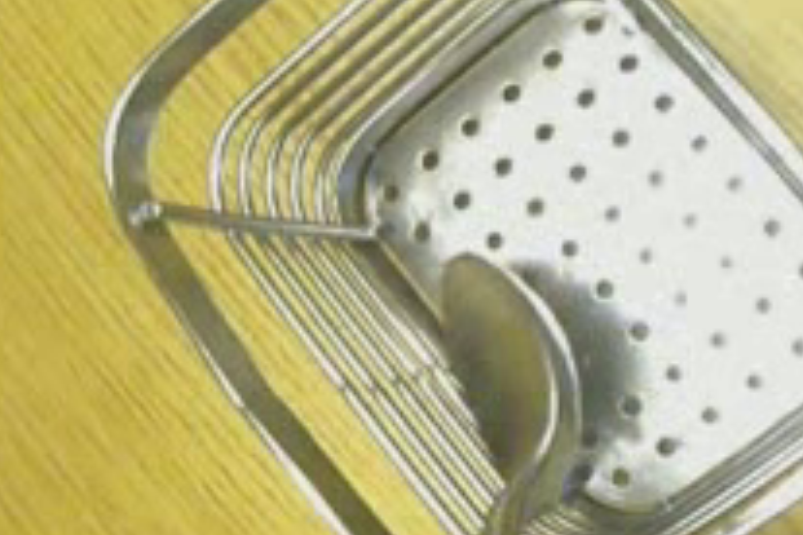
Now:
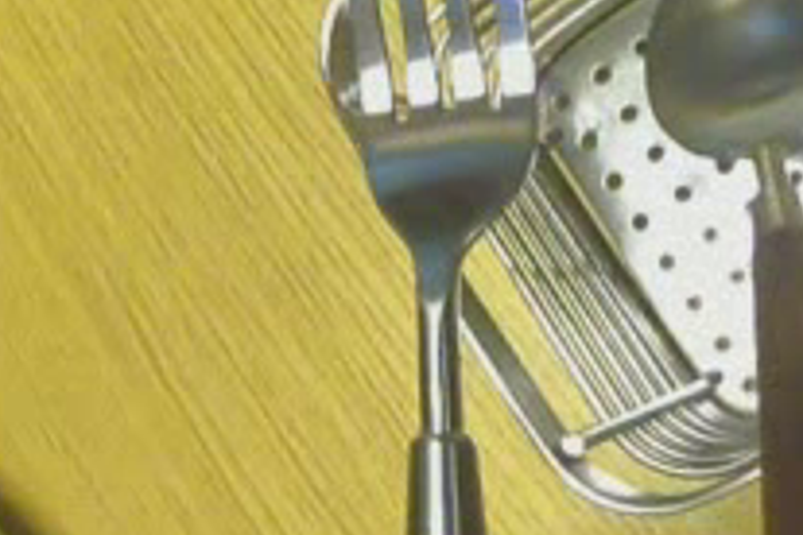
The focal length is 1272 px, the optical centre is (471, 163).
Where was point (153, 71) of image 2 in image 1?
out of view
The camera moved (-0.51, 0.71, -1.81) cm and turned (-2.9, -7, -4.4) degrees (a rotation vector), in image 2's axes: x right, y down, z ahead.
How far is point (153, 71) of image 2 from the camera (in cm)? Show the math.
In image 1: out of view, so can't triangulate
Depth by eye ≈ 34.3 cm
